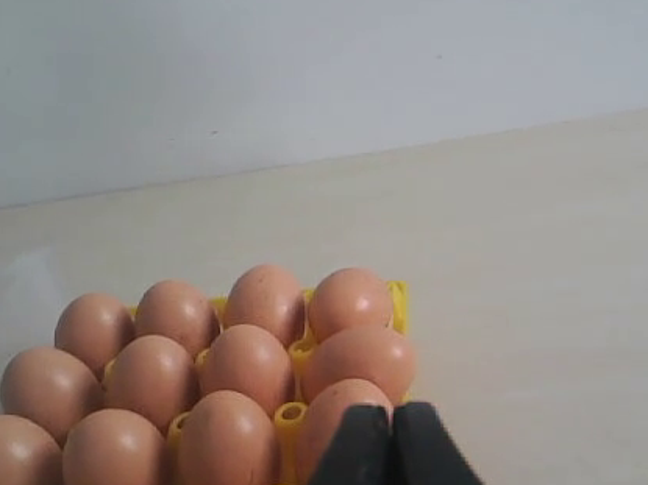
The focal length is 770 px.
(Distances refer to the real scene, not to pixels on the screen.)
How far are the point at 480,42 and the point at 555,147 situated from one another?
4.33 inches

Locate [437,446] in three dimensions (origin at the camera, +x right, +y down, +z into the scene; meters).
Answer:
(0.015, 0.026, 0.099)

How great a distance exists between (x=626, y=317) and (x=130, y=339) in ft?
0.916

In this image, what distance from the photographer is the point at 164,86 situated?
67.1cm

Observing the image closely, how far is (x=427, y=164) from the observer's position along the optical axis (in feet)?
2.184

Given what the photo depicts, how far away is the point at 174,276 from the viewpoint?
1.853 ft

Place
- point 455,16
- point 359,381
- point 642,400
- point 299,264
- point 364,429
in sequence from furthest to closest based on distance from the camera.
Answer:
point 455,16 > point 299,264 > point 642,400 > point 359,381 > point 364,429

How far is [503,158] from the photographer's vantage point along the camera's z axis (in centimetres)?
65.1

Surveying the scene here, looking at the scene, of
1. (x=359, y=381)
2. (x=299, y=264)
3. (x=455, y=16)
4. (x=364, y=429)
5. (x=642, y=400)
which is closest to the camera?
(x=364, y=429)

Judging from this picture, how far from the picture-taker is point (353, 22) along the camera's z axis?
0.638 m

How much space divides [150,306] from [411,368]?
141 millimetres

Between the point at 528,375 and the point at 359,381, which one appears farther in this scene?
the point at 528,375

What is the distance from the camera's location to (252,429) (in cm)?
31.6

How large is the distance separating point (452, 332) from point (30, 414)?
0.230 m

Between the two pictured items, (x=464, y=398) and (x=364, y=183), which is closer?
(x=464, y=398)

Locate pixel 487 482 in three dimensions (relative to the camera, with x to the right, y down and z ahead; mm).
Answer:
(76, 112, 353)

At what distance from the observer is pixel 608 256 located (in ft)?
1.631

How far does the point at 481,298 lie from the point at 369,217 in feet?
0.477

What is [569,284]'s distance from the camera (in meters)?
0.477

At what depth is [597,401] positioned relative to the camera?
1.265 ft

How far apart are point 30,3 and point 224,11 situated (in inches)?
5.94

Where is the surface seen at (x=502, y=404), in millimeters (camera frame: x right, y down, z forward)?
(93, 85, 395)

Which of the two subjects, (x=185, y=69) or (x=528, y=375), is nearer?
(x=528, y=375)
